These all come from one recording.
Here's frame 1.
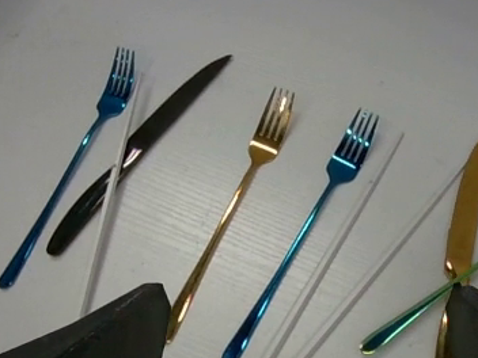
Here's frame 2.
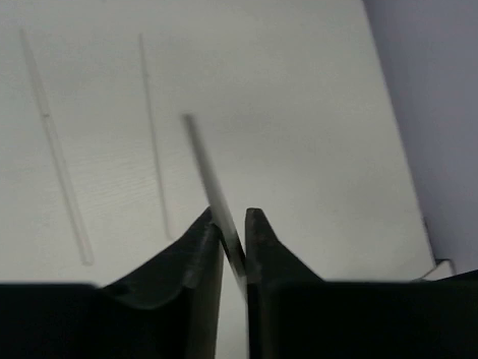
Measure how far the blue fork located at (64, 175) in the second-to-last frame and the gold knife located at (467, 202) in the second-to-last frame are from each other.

~310 mm.

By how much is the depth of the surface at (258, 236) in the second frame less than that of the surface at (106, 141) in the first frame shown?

343 mm.

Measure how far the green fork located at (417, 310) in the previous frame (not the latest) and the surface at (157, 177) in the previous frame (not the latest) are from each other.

~221 mm.

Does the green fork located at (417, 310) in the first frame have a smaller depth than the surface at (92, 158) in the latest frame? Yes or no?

Yes.

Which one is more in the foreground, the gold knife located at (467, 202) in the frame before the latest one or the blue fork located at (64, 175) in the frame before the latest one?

The gold knife.

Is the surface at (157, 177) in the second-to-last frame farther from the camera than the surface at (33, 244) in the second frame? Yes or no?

Yes.

